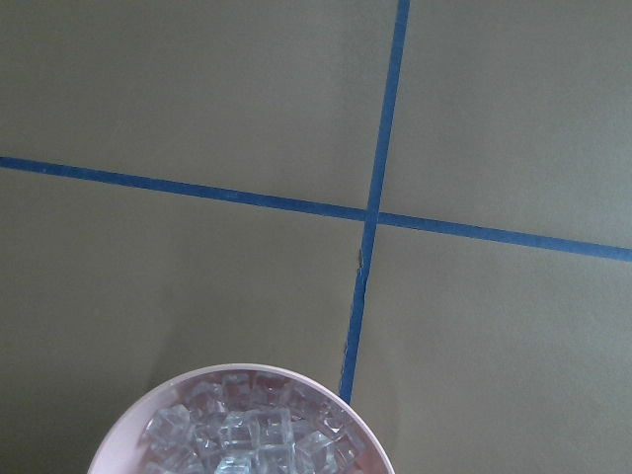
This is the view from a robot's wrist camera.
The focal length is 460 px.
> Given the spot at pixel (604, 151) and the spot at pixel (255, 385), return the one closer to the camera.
the spot at pixel (255, 385)
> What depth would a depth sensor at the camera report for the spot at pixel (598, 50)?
15.5 in
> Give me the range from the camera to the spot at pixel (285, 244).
15.4 in
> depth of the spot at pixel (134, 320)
15.4 in
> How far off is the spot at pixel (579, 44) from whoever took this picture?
15.5 in
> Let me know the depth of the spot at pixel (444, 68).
15.7 in
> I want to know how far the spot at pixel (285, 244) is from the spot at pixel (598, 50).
12.5 in
